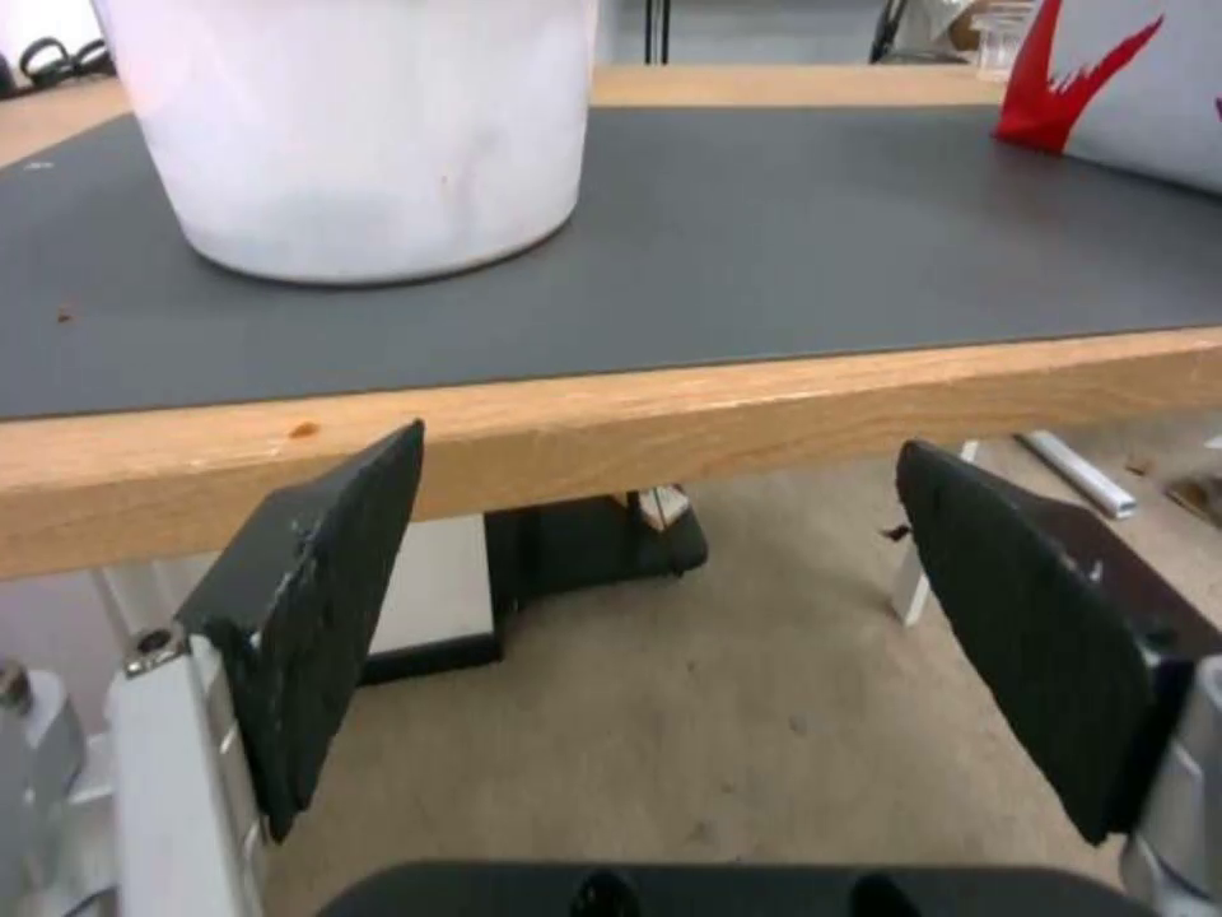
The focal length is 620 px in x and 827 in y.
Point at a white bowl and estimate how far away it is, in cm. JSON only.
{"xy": [350, 127], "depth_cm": 22.1}
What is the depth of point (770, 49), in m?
2.930
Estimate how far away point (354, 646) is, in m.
0.101
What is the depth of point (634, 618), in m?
1.213
